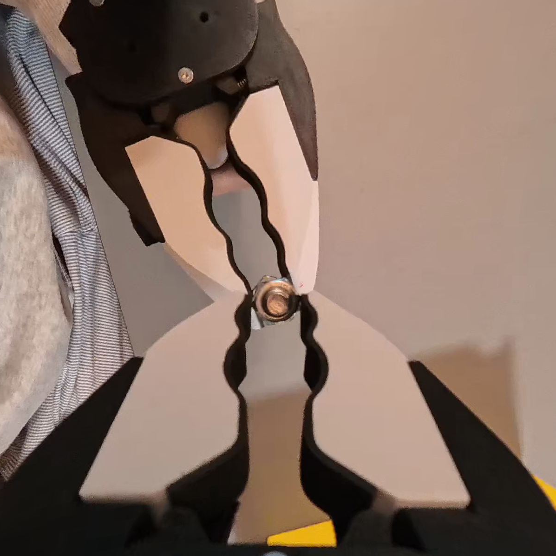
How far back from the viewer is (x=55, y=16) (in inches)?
8.32

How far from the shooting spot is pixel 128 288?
294mm

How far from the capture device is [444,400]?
0.268 ft

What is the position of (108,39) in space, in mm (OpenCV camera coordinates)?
(-65, -89, 155)

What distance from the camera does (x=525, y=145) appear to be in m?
0.322

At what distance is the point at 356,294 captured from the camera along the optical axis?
318mm

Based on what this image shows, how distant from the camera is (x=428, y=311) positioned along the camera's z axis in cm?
32.8

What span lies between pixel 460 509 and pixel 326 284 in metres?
0.257

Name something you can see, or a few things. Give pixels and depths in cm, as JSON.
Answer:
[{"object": "nut", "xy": [273, 304], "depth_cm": 13.9}]

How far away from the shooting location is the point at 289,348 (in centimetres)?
31.5

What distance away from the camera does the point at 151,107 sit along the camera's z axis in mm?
160

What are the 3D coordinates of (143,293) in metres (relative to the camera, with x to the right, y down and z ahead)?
(-0.107, 0.016, 0.296)

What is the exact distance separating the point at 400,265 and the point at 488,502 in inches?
10.73

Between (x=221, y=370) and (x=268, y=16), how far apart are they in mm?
146
